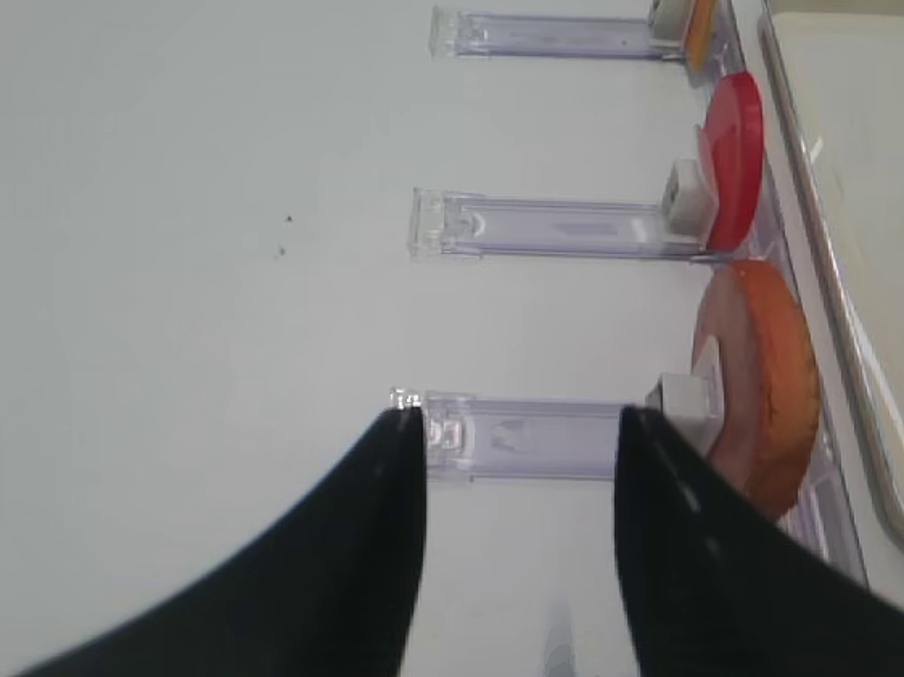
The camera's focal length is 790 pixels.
TCP lateral offset to the tray at (898, 69):
Right by 233 mm.
forward end effector travel left to the tray at (898, 69):
383 mm.
